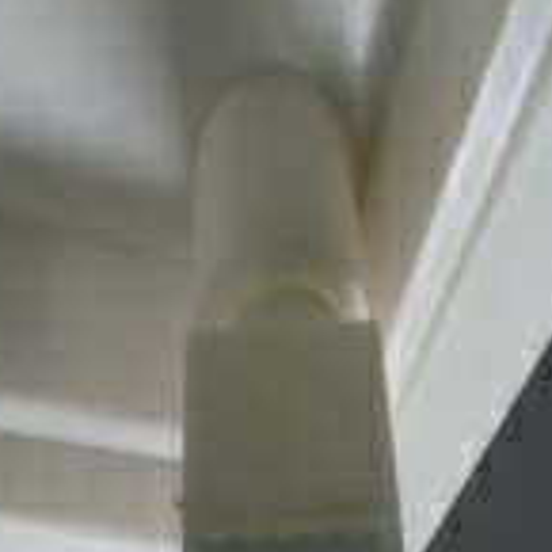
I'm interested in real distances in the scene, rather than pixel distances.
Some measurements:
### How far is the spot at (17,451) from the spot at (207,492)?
About 8.0 centimeters.

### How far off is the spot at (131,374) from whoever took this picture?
12.0 centimeters from the camera.

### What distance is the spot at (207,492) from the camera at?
I'd say 7.4 centimeters.

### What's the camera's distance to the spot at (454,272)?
The spot at (454,272) sits about 10.1 centimeters away.

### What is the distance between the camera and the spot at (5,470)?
I'd say 13.3 centimeters.

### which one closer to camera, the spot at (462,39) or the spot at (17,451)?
The spot at (462,39) is nearer the lens.

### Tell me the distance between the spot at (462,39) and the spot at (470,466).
~5.6 centimeters

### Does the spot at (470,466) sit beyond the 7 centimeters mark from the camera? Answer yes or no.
Yes.

